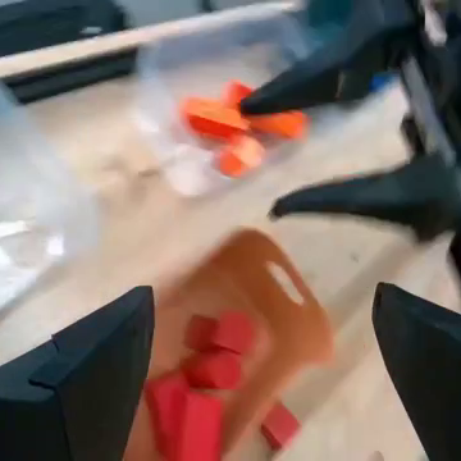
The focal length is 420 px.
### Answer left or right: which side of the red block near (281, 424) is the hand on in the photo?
left

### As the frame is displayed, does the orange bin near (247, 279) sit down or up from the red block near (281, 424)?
up

